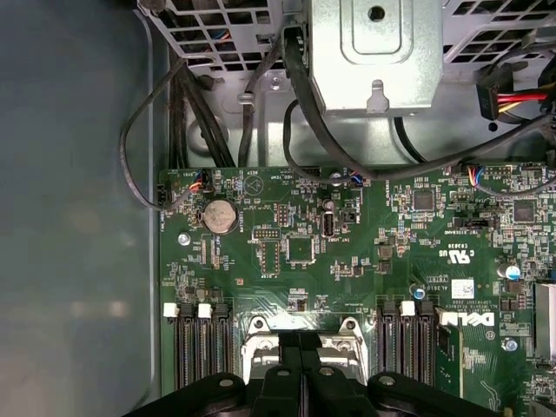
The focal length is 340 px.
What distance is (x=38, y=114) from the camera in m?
0.12

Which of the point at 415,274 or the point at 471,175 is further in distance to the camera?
the point at 415,274

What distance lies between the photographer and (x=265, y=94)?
0.23 meters

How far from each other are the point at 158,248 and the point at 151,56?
0.12 m

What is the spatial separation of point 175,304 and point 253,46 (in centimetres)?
15.2

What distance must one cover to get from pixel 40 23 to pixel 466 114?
227 millimetres

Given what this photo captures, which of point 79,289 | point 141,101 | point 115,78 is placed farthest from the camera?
point 141,101

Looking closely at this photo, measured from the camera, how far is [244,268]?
0.21 meters

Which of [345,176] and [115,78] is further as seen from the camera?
[345,176]

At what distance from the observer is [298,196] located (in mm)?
211

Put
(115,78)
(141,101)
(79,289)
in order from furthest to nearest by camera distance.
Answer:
(141,101)
(115,78)
(79,289)

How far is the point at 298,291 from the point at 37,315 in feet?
0.44

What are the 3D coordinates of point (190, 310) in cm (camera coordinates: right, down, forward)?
(-5.0, 5.6, 19.6)

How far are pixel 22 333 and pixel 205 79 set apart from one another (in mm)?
175

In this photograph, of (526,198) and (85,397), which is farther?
(526,198)

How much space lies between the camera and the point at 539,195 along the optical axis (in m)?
0.20

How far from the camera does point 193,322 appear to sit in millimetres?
206

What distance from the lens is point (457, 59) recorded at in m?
0.20

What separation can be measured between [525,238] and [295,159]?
145mm

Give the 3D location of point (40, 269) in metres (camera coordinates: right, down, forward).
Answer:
(-0.085, 0.020, 0.121)

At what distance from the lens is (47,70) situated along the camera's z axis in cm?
12.5

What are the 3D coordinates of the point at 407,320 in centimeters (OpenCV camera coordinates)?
(7.3, 6.1, 19.4)

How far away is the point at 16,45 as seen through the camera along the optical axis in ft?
0.36
